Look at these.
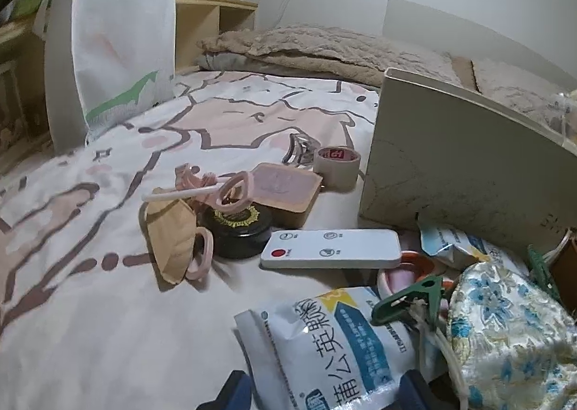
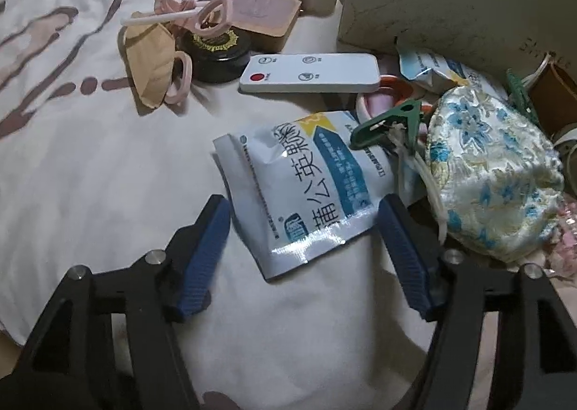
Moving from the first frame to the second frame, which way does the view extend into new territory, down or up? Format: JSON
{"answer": "down"}
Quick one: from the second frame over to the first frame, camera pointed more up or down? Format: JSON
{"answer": "up"}
